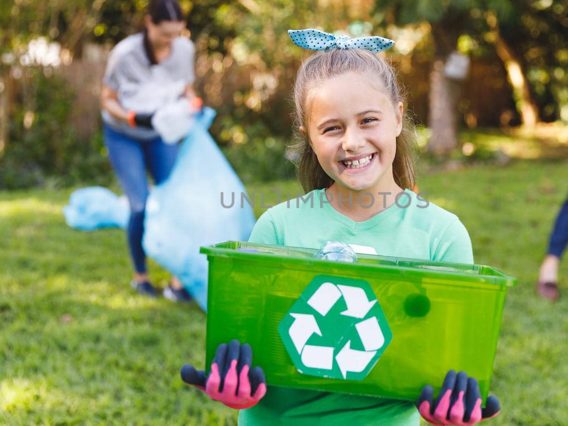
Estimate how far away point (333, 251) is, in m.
1.140
